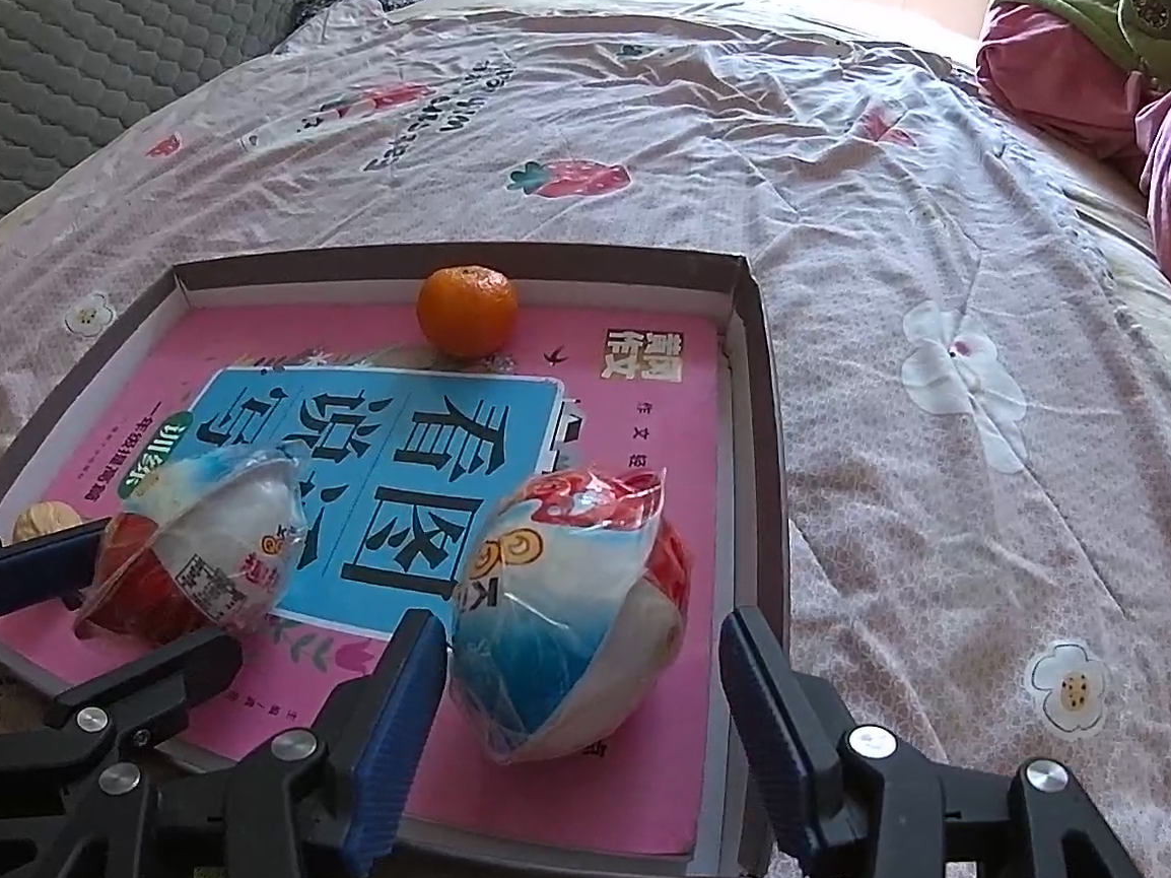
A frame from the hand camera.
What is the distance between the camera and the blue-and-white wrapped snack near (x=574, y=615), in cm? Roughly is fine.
11cm.
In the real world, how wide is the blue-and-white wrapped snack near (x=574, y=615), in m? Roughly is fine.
0.05m.
